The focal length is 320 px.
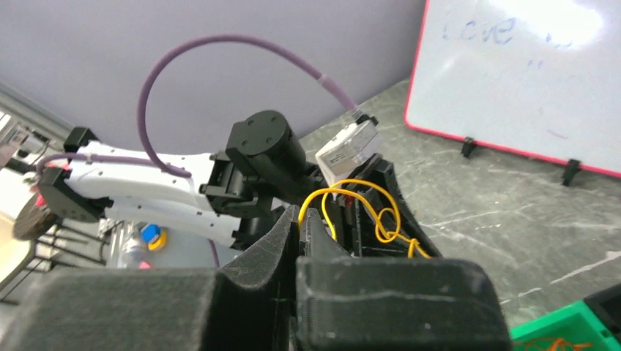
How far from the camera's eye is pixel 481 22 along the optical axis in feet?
1.727

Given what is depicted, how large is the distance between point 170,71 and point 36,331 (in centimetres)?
66.4

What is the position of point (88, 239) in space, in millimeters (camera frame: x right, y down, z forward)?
(-1512, 436, 2092)

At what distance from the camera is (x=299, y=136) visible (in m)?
0.808

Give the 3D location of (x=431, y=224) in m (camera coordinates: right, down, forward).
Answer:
(0.197, 0.086, 0.542)

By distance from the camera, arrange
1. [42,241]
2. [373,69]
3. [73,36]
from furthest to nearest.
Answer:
[42,241] > [373,69] > [73,36]

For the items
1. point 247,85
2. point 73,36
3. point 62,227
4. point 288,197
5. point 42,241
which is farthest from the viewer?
point 62,227

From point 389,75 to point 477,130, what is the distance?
0.906 feet

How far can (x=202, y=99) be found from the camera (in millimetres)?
666

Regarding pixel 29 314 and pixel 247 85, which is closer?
pixel 29 314

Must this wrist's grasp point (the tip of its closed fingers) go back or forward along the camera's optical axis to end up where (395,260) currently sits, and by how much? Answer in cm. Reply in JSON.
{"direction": "back", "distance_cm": 11.4}

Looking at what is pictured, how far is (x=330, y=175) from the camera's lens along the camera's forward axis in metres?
0.295

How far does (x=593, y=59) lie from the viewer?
0.430 m

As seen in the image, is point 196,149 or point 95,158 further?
point 196,149

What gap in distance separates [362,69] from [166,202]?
0.495m

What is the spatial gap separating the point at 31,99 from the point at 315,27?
0.543 m

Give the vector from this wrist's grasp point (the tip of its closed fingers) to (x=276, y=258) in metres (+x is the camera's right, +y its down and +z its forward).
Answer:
(-0.005, 0.004, -0.064)

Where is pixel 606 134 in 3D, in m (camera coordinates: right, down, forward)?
(0.395, -0.053, 0.428)

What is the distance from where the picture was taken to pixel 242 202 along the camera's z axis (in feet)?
1.251

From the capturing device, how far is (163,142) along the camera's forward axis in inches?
28.06

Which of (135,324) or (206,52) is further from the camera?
(206,52)

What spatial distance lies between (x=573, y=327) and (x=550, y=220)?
0.160 metres

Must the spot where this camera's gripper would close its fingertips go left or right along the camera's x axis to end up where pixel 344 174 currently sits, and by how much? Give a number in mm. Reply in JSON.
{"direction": "right", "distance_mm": 32}

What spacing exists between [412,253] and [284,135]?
0.577 feet

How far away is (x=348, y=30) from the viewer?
0.644 metres

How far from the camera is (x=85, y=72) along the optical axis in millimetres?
566

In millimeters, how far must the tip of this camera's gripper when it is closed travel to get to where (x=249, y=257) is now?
63
